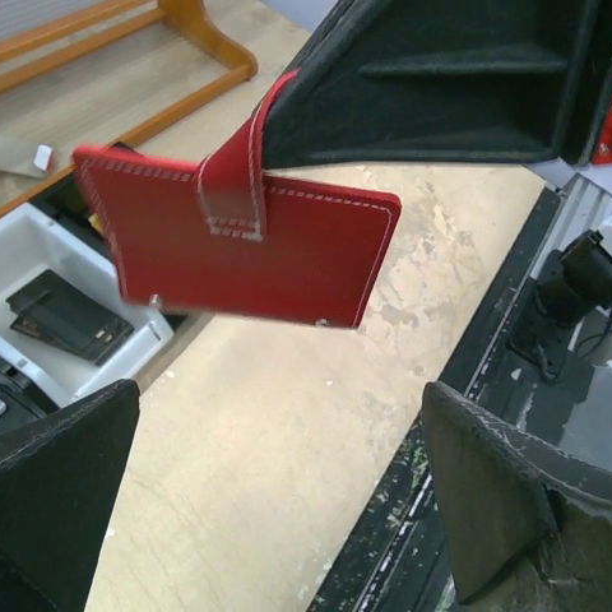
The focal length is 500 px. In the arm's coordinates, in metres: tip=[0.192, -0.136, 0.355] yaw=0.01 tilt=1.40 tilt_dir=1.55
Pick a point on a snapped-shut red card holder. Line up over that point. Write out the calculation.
Snapped-shut red card holder: at (216, 235)
Going straight down, the gripper lands at: (221, 546)
Error right in the image ≈ -0.025 m
Error up in the image ≈ 0.049 m
Image right, in the arm's axes = (cos(yaw), sin(yaw)) = (cos(0.01), sin(0.01)) = (1.000, 0.010)
Image up, in the arm's axes = (-sin(yaw), cos(yaw)) = (-0.010, 1.000)
Move = error right * image right + error up * image up = -0.025 * (1.000, 0.010) + 0.049 * (-0.010, 1.000) = (-0.025, 0.049) m
New position = tip + move = (0.192, -0.136) + (-0.025, 0.049) = (0.167, -0.087) m
Distance to move = sqrt((-0.025)^2 + 0.049^2) = 0.055 m
Lined up before moving (within 0.02 m)? 0.055 >= 0.02, so no
